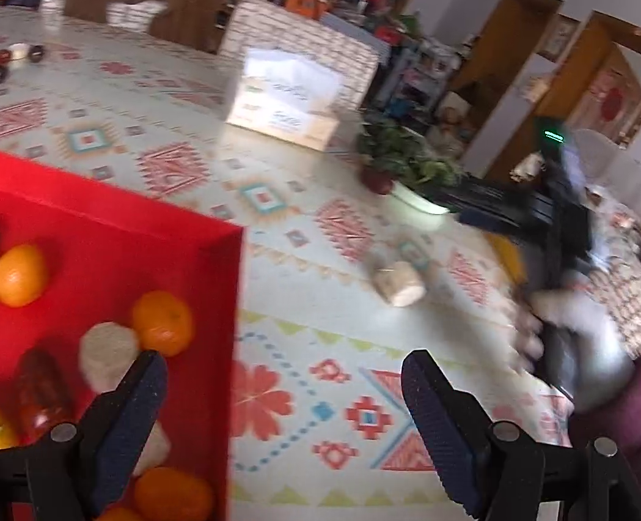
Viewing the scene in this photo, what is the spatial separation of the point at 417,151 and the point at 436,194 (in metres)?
0.200

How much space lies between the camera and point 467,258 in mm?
502

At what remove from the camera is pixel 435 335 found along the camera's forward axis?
0.343m

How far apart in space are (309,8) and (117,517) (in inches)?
112.13

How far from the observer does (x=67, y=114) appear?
0.307m

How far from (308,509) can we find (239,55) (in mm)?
944

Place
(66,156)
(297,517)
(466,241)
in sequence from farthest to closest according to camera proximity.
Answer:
(466,241) → (66,156) → (297,517)

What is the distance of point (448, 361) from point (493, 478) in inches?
10.90

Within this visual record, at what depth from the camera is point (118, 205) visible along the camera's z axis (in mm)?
233

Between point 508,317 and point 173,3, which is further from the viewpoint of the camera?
point 173,3

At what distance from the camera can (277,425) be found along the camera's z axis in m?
0.207

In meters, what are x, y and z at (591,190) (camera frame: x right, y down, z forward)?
(1.230, -0.303, 1.352)

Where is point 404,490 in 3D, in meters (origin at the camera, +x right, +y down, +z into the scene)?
(0.059, 0.152, 0.212)

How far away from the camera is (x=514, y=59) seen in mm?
2851

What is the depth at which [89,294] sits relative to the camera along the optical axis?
198mm

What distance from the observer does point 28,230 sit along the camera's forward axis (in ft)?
0.654

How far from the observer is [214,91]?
50.0 centimetres

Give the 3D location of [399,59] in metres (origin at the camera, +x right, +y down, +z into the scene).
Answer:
(0.908, -2.192, 3.649)

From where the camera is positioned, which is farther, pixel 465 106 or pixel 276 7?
pixel 465 106

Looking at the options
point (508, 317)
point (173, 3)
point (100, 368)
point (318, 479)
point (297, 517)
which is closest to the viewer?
point (100, 368)

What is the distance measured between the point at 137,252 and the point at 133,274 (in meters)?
0.021

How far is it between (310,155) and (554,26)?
3317mm

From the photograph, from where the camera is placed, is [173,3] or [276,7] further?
[276,7]
